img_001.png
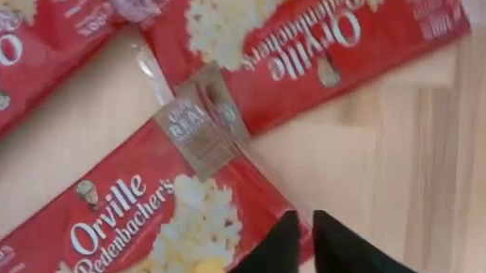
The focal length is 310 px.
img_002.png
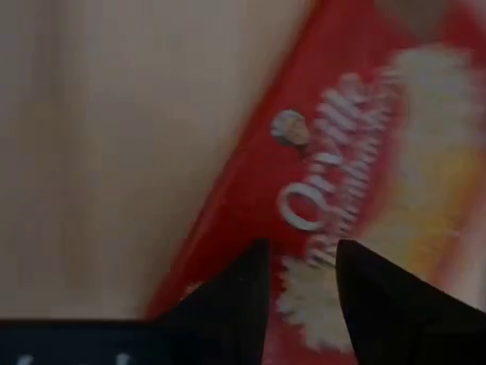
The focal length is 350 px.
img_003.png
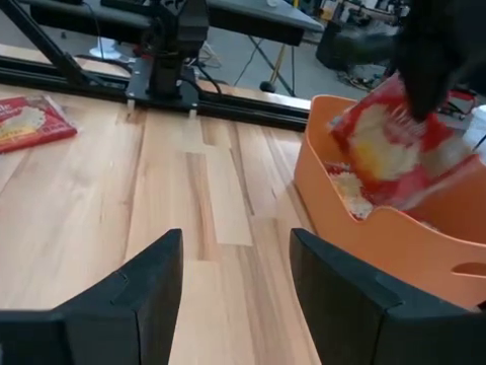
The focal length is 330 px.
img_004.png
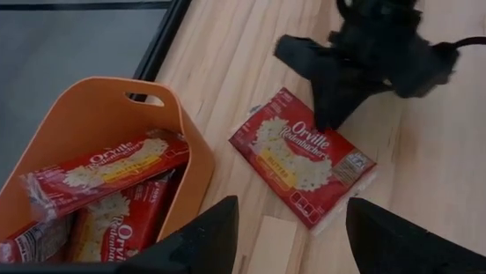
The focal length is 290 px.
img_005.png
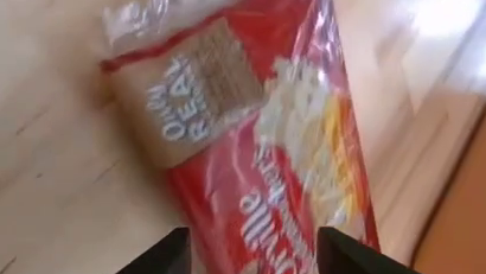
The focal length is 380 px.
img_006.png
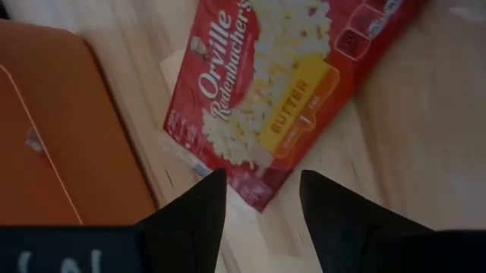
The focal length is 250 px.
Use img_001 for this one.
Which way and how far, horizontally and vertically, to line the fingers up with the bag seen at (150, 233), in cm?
Approximately 7.9 cm left and 3.1 cm down.
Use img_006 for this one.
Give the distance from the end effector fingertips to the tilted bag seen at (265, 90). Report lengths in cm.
5.7 cm.
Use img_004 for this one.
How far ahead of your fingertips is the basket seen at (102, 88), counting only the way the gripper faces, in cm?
25.0 cm along the approach axis.
